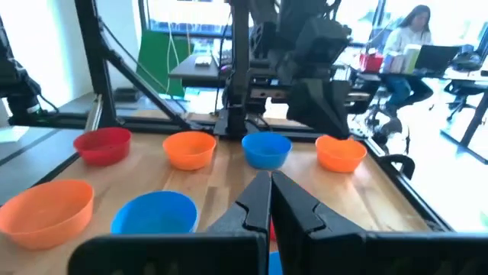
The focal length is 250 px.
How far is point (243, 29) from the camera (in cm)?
55.7
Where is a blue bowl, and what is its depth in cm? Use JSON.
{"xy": [162, 212], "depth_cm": 41.7}
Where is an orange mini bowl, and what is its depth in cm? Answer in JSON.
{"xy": [46, 214], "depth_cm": 40.5}
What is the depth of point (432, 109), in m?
3.592
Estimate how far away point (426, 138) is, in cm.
297.8
